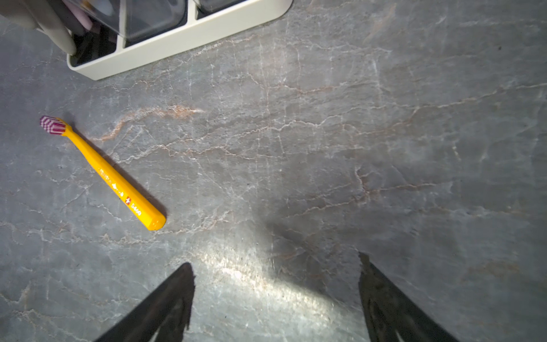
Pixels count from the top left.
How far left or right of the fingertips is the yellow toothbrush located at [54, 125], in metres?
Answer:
Left: 0.225 m.
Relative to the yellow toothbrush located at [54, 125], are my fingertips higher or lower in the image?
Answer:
Lower.
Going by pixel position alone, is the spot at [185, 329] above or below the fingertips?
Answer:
Below.
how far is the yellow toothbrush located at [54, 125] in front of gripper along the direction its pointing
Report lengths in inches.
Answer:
About 5.0 in.
